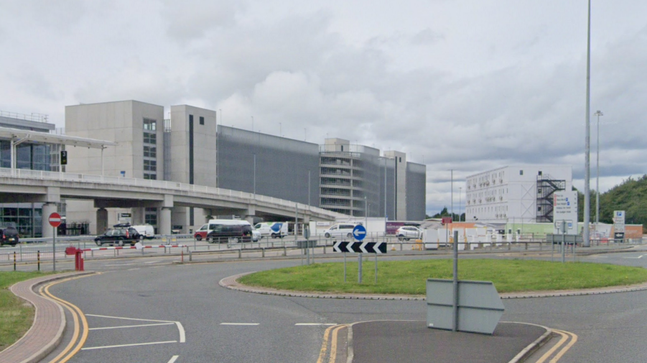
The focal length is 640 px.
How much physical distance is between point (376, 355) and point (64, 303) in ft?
37.9

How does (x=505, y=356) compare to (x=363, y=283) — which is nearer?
(x=505, y=356)

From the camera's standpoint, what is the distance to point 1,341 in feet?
37.8

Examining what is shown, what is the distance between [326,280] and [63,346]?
12812 millimetres

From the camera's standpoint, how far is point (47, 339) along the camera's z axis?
11898 millimetres

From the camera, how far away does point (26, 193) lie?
6581 centimetres

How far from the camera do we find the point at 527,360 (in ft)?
34.0

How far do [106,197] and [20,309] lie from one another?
63.4 metres

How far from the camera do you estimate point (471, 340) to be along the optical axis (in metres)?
11.6

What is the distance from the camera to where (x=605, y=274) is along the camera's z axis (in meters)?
24.6

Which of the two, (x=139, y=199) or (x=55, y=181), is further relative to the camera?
(x=139, y=199)

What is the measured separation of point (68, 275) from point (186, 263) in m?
9.84

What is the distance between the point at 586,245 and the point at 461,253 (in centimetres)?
1176

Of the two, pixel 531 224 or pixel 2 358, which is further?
pixel 531 224

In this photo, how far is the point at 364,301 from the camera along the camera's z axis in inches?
750

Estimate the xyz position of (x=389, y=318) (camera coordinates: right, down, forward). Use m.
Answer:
(1.59, 3.30, 15.28)

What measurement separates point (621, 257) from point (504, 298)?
25803 mm

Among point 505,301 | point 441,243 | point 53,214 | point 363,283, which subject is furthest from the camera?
point 441,243

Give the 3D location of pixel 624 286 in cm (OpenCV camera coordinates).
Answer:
(1049, 366, 2217)

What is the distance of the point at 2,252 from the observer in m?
44.4

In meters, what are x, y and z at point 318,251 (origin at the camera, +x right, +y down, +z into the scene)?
(-0.42, 5.62, 51.06)

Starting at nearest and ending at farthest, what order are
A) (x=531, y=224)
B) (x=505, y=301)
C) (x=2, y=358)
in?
(x=2, y=358), (x=505, y=301), (x=531, y=224)

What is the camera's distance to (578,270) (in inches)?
993
